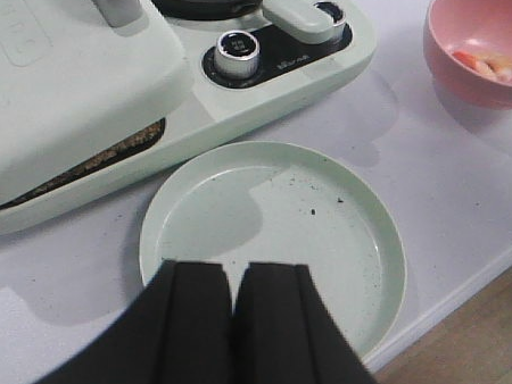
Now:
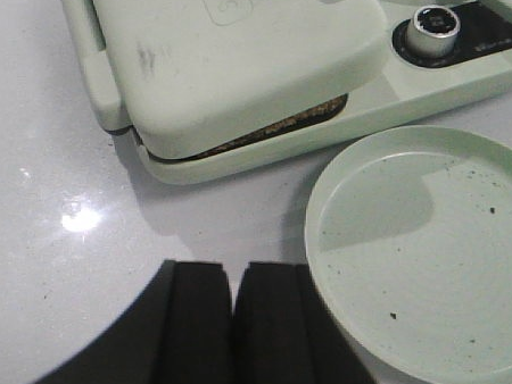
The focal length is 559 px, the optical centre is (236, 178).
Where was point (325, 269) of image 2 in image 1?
hidden
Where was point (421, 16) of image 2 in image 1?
[224, 41]
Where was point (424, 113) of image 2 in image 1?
[242, 130]
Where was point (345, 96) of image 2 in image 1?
[161, 122]
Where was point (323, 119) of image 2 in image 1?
[144, 148]
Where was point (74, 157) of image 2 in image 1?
out of view
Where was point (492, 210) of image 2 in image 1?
[312, 212]
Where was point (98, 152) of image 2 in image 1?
out of view
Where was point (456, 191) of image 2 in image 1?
[281, 199]
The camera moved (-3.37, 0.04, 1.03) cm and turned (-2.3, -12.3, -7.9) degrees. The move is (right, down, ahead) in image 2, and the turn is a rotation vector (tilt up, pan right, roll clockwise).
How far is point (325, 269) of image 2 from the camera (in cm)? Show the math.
In image 1: hidden, so can't triangulate
Depth by eye ≈ 37.0 cm
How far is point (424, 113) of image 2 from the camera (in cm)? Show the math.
In image 1: (242, 130)
Lens distortion: small
Corrected for the turn = (242, 130) rotated by (2.3, 12.3, 7.9) degrees = (373, 115)
Disparity in x = 373 − 424 = -51 px
Pixels from centre = 373 − 236 = 137 px
Depth = (focal length × move right − pixels from centre × move ahead) / disparity = (559 × (-3.37) − 137 × 1.03) / (-51) = (-1883.83 − 141.11) / (-51) = -2024.94 / (-51) = 39.7 cm
